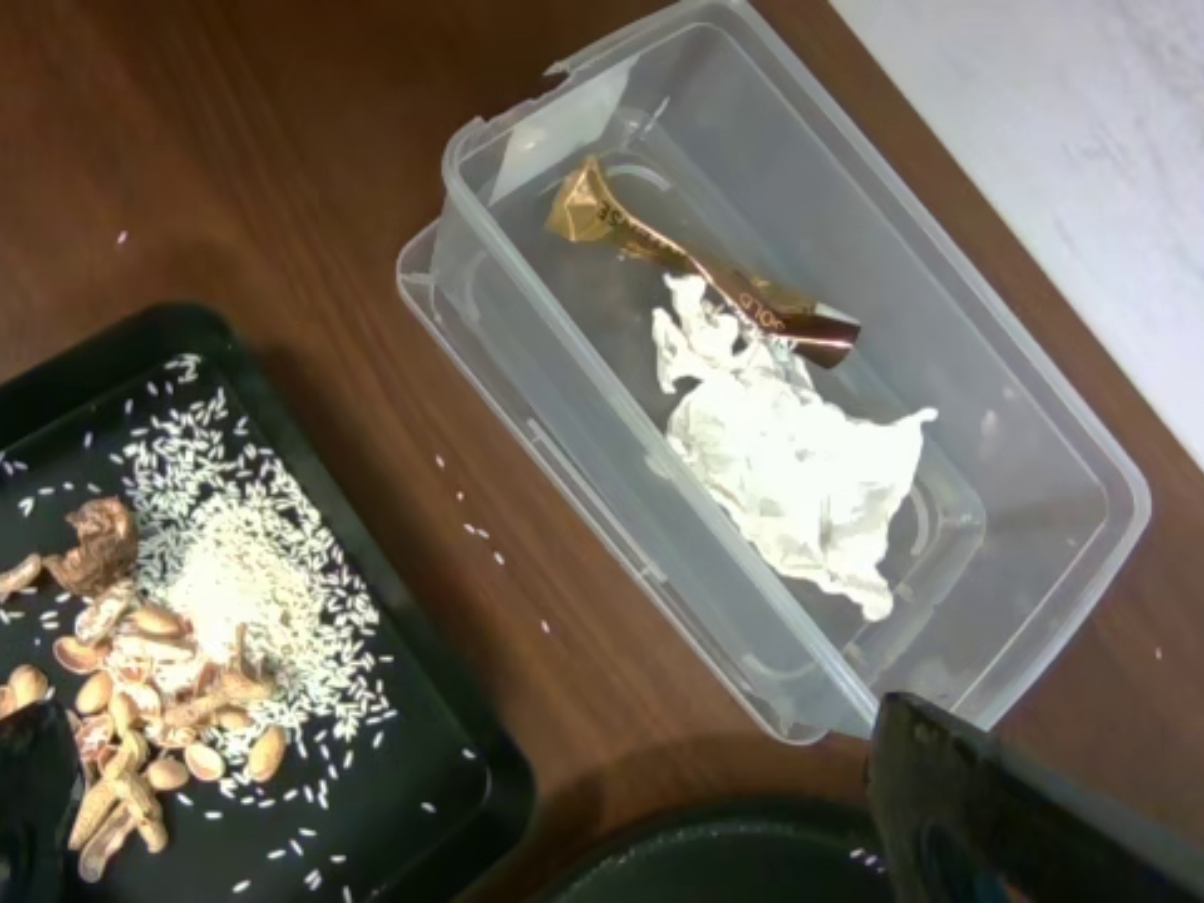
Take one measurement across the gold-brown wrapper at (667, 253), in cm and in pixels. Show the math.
Real span ≈ 17.0 cm
Edges: (563, 188), (838, 362)
Apparent span = √((838 - 563)² + (362 - 188)²) = 325 px
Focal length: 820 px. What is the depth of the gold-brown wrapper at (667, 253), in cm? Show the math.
Distance = focal length × real span / apparent span = 820 × 17.0 / 325 = 42.9 cm
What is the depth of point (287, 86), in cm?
43.1
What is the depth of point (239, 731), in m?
0.34
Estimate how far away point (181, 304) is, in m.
0.36
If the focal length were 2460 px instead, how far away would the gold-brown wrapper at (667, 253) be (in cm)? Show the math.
Distance = focal length × real span / apparent span = 2460 × 17.0 / 325 = 128.7 cm
